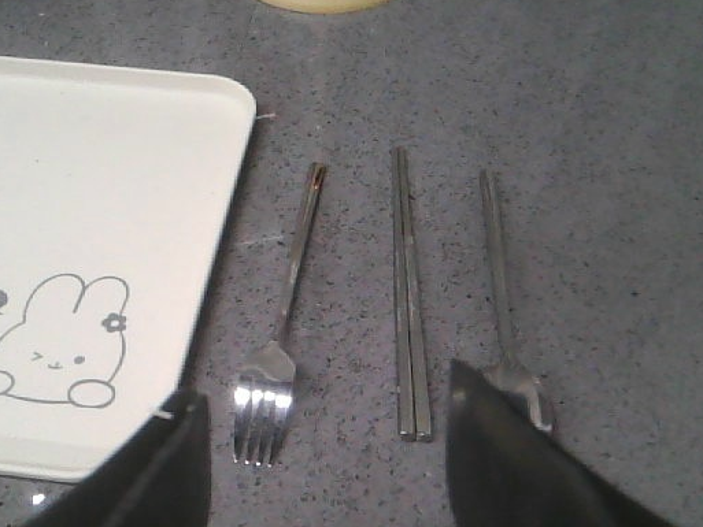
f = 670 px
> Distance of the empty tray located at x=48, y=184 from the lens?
14.8 inches
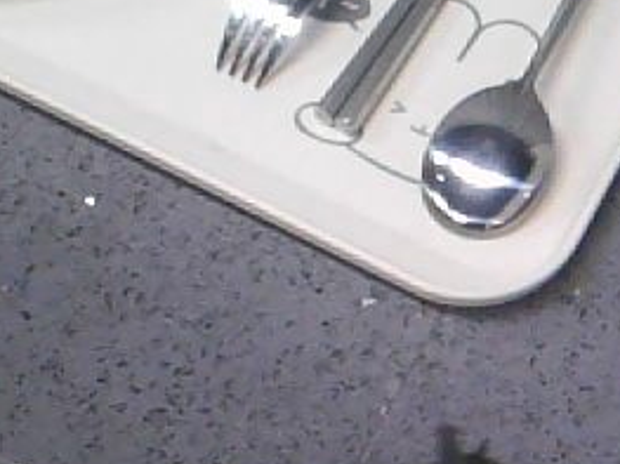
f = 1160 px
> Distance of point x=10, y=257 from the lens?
13.5 inches
